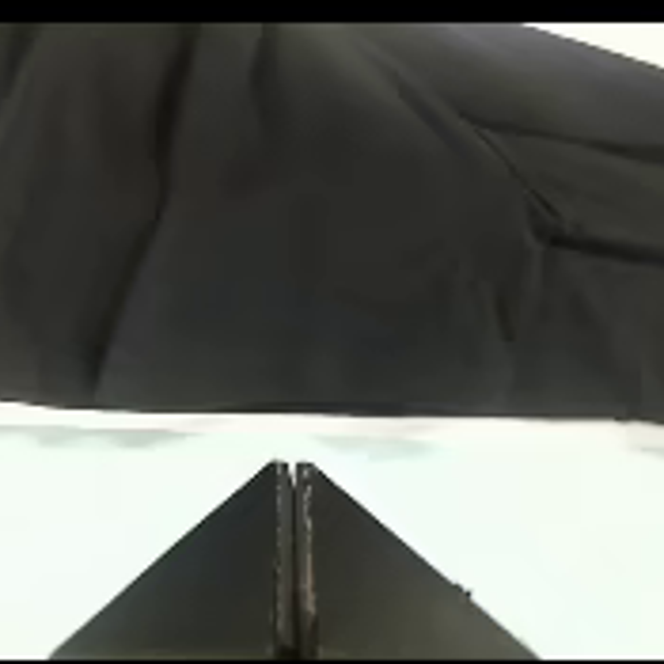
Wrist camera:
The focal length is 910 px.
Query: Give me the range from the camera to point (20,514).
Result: 30.7cm
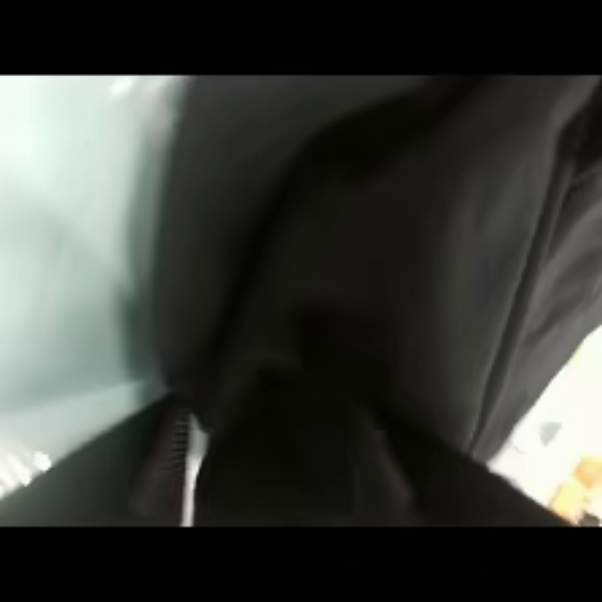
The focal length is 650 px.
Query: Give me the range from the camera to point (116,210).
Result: 13.4cm
